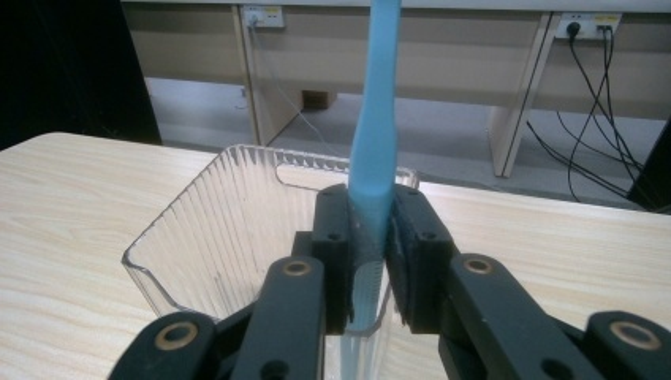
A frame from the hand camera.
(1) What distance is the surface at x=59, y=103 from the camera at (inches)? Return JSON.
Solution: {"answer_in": 45.2}
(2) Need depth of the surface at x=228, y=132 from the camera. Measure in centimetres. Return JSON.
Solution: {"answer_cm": 192.2}
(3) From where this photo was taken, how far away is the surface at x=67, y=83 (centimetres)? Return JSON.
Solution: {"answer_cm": 114.3}
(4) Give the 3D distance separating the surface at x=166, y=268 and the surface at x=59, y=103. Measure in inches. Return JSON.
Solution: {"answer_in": 52.7}
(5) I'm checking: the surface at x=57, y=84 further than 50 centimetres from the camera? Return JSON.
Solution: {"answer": true}
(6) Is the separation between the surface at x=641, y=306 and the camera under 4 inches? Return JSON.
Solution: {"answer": false}
